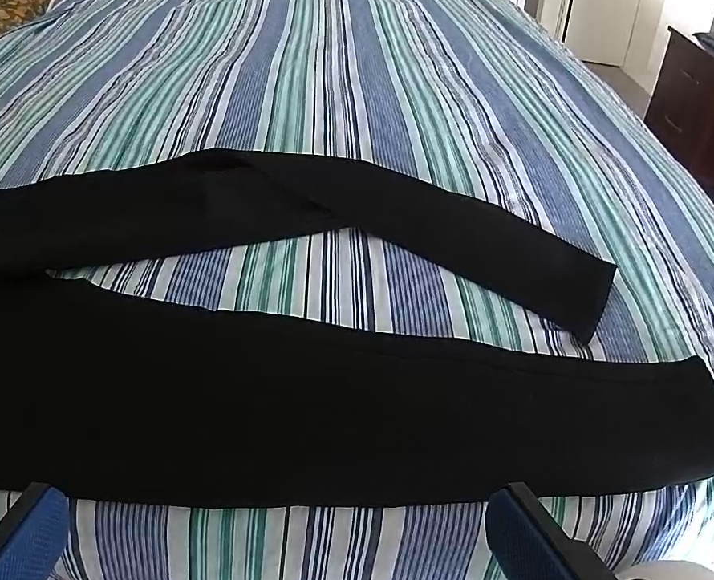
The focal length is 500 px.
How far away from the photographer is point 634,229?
1.863 feet

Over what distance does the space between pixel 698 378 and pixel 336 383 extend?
0.350 meters

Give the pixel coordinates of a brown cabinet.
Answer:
(701, 98)

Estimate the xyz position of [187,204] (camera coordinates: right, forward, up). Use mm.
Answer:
(-178, 501, 94)

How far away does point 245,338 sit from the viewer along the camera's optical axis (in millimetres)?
392

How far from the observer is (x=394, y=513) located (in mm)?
295

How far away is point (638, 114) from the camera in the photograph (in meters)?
2.284

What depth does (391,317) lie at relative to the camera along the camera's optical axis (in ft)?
1.432

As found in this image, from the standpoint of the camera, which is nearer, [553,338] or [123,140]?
[553,338]

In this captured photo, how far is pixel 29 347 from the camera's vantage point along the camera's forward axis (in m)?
0.364

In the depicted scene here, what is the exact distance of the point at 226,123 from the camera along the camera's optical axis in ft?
2.166

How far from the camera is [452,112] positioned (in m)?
0.722

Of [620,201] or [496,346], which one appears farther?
[620,201]

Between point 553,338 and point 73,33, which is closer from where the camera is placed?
point 553,338

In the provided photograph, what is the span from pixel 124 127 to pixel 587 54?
2.995m

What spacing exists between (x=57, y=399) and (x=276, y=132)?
0.451 m

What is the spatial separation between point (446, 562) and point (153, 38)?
115.8cm

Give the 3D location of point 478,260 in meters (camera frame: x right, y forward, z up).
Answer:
(0.123, 0.490, 0.031)
